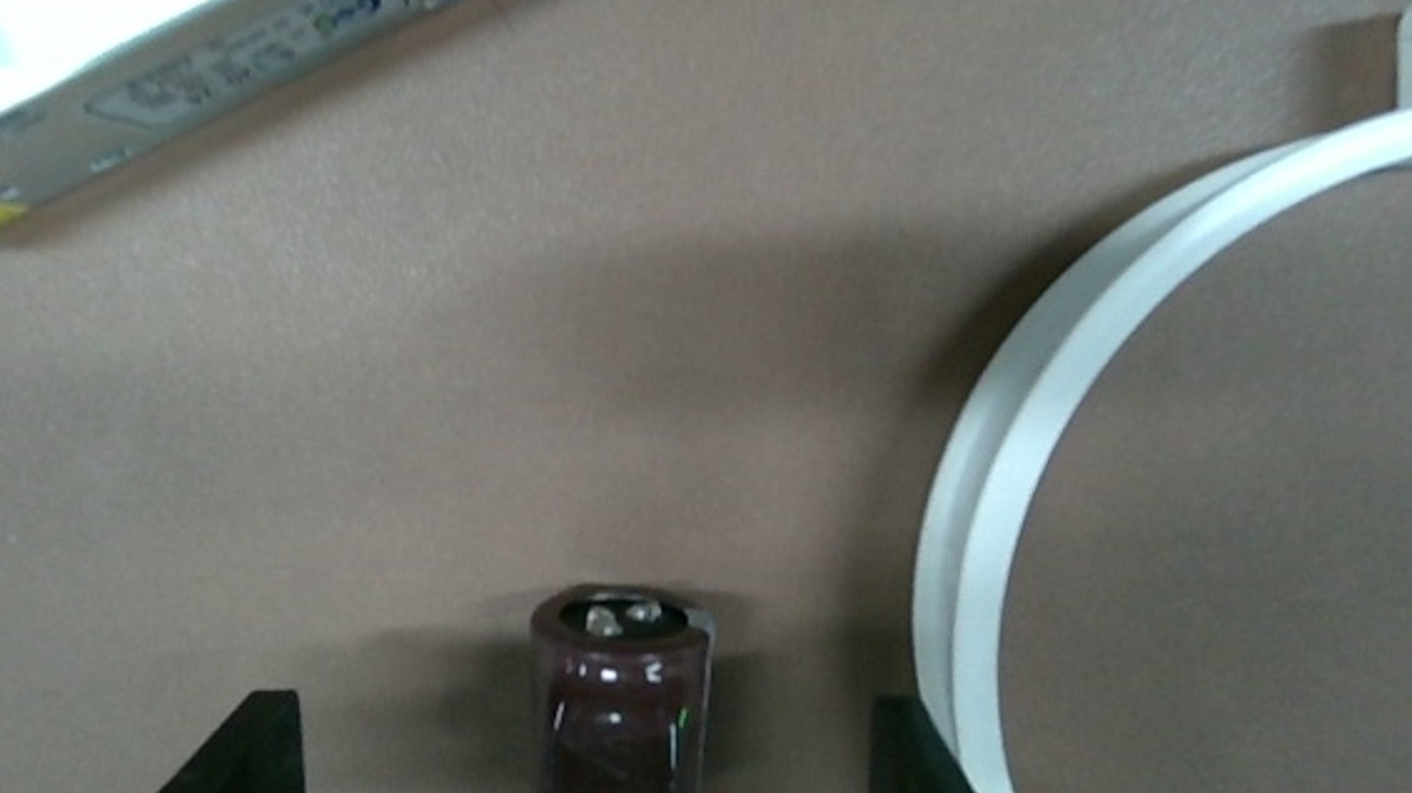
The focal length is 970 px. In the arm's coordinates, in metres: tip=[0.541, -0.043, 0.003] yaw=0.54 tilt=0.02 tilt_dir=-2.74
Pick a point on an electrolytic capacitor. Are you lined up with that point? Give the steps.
Electrolytic capacitor: pixel (617, 771)
Spot straight below the gripper: (585, 747)
Gap right in the picture ≈ 0.006 m
Gap up in the picture ≈ 0.002 m
Picture right, in the arm's axes = (cos(yaw), sin(yaw)) = (cos(0.54), sin(0.54)) = (0.858, 0.514)
Picture up, in the arm's axes = (-sin(yaw), cos(yaw)) = (-0.514, 0.858)
Move = gap right * picture right + gap up * picture up = 0.006 * (0.858, 0.514) + 0.002 * (-0.514, 0.858) = (0.004, 0.005) m
Goal = tip + move = (0.541, -0.043) + (0.004, 0.005) = (0.545, -0.038) m
Length of the move = sqrt(0.004^2 + 0.005^2) = 0.006 m
Lined up (within 0.02 m)? 0.006 < 0.02, so yes
